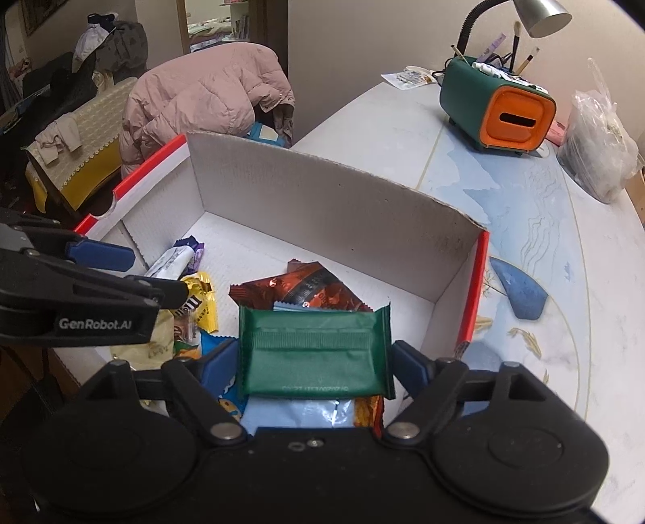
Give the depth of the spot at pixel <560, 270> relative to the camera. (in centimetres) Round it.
The depth is 30 cm.
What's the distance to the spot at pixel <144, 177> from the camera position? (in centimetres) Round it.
Maybe 22 cm.
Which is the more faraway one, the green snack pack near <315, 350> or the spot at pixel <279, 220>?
I'd go with the spot at pixel <279, 220>.
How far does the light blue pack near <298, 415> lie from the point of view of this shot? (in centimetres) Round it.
About 14 cm.
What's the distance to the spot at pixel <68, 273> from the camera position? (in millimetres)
The spot at pixel <68, 273> sits about 90 mm away.
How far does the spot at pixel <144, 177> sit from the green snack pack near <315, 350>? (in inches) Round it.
My estimate is 8 in.
